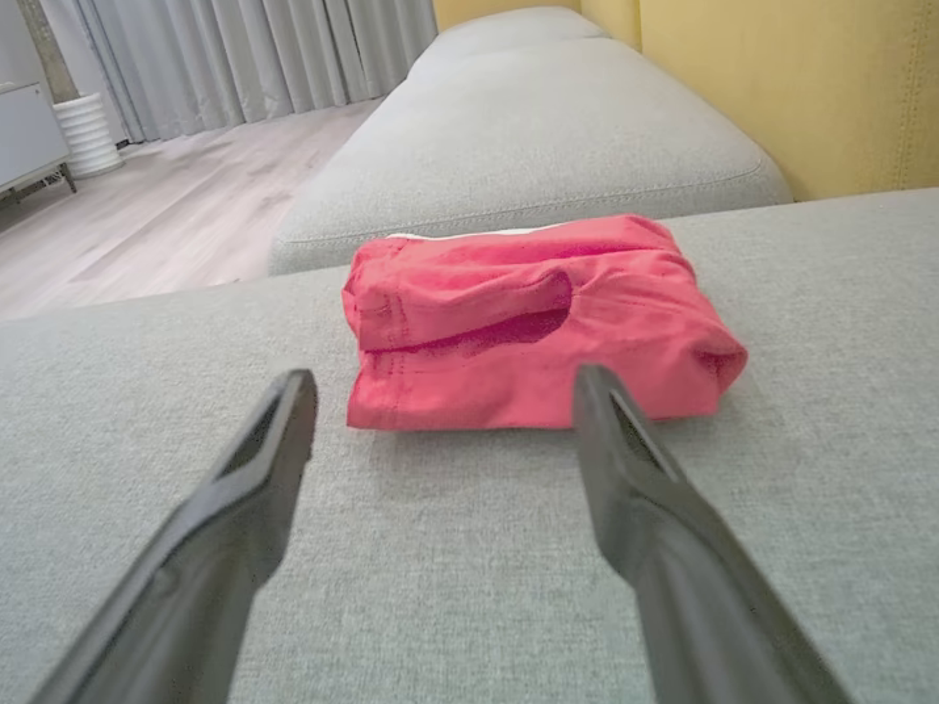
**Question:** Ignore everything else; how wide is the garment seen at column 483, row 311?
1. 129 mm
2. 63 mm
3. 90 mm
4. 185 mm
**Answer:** 1.

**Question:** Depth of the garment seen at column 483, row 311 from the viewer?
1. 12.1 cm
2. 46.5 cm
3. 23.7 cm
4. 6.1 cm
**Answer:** 3.

